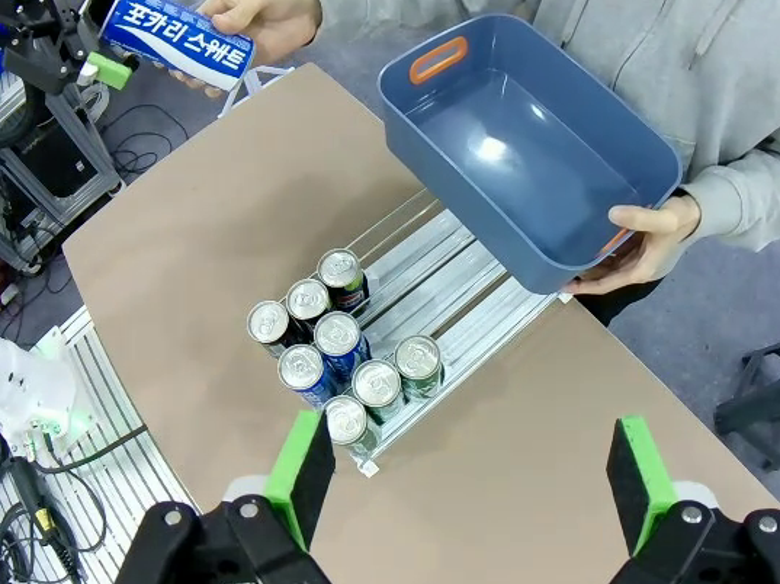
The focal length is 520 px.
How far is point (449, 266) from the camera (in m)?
0.752
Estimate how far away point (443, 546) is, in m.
0.601
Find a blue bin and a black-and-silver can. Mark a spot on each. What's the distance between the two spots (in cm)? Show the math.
Blue bin: pixel (526, 147), depth ≈ 58.4 cm
Black-and-silver can: pixel (378, 384), depth ≈ 54.4 cm
Difference across the image ≈ 30.9 cm
Depth difference = 58.4 − 54.4 = 4.0 cm
Straight-line distance = √(difference across the image² + depth difference²) = √(30.9² + 4.0²) = 31.2 cm
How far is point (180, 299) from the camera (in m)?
0.723
